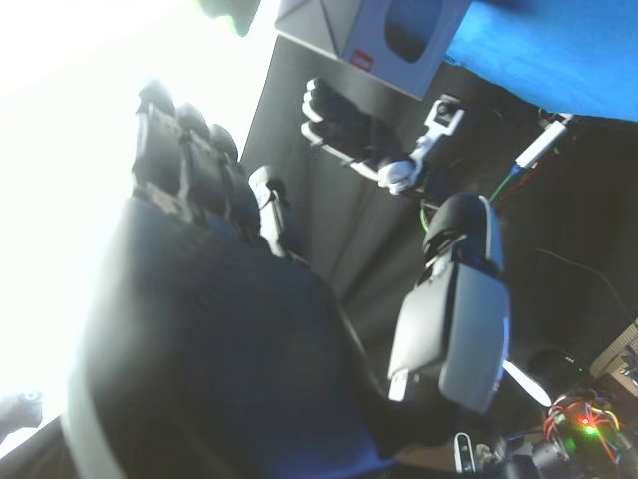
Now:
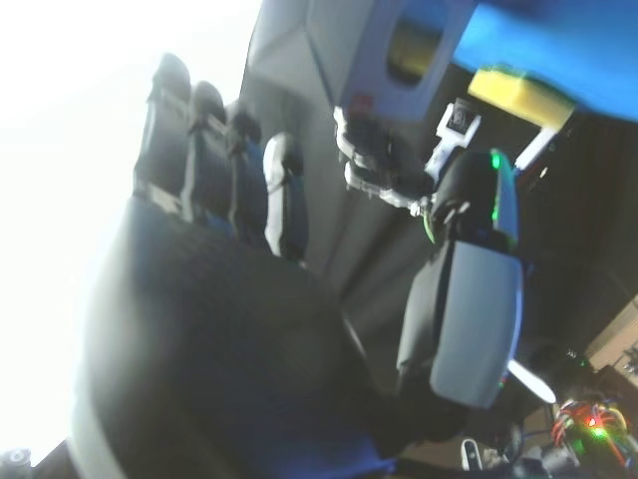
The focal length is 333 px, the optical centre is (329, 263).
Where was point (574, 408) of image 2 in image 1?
[566, 404]
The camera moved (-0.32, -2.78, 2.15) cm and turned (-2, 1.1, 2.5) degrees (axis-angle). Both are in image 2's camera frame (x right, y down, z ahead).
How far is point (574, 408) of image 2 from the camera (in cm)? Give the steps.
Same point in image 1: (566, 404)
Lens distortion: too large to triangulate
Estimated depth ≈ 42.7 cm
